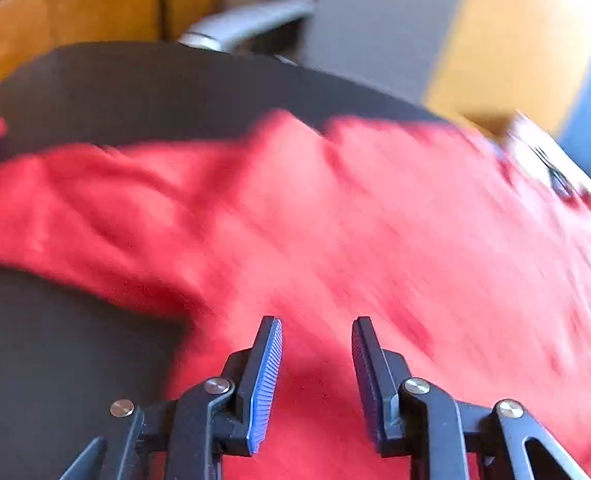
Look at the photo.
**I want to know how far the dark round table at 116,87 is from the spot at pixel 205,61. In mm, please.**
109

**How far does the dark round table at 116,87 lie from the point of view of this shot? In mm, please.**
289

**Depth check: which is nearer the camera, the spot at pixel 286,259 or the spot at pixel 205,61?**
spot at pixel 286,259

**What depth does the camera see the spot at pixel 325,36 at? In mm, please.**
728

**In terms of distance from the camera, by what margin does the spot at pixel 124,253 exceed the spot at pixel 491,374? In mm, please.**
38

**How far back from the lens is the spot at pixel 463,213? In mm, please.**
202

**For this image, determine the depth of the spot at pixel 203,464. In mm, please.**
49

